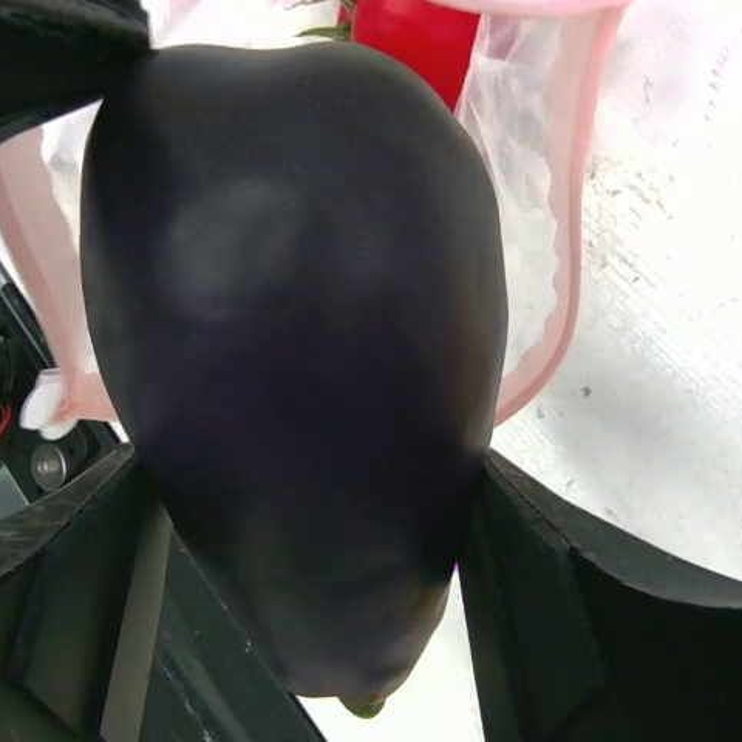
The physical width of the eggplant comes out to 7 cm.
The distance from the camera to the eggplant is 10 cm.
